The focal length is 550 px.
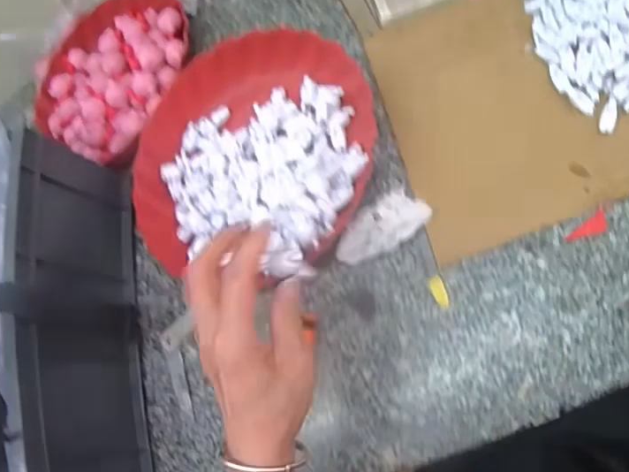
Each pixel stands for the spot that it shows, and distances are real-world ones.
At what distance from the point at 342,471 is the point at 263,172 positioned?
270 mm

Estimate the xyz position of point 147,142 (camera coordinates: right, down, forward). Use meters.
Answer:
(-0.171, -0.094, 0.531)

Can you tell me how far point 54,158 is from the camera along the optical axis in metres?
0.48

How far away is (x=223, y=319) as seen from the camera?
0.31 meters

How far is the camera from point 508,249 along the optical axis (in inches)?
16.14

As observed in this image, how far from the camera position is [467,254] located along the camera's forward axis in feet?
1.39

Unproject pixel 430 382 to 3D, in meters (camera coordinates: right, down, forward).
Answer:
(0.090, 0.116, 0.412)

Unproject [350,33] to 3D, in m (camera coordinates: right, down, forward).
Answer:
(0.033, -0.204, 0.523)

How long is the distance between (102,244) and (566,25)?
49.9 centimetres

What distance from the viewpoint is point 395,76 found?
1.577 feet

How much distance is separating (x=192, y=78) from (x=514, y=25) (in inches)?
12.69

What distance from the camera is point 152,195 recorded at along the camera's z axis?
52.7 centimetres

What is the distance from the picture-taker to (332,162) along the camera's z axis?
46.5cm

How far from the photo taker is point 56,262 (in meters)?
0.49

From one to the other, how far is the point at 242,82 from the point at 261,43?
0.05m

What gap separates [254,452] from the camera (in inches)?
12.30
